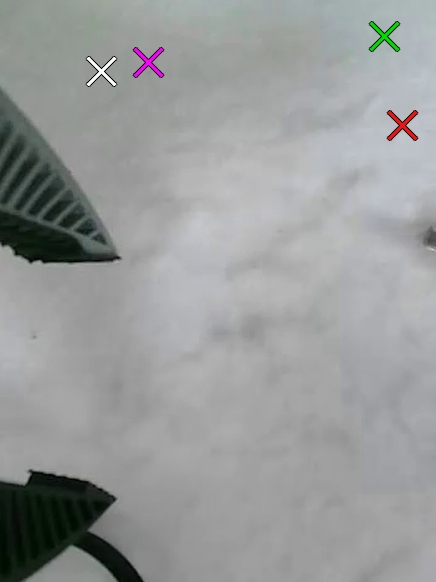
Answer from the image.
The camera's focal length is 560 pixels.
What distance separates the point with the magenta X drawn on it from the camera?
15.7 cm.
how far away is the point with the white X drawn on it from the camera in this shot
15.6 cm.
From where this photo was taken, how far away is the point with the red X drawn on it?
15.2 cm.
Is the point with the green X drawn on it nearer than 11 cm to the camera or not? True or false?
False.
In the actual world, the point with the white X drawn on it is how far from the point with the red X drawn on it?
8.4 cm.
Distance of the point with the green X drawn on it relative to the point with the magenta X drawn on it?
6.6 cm.
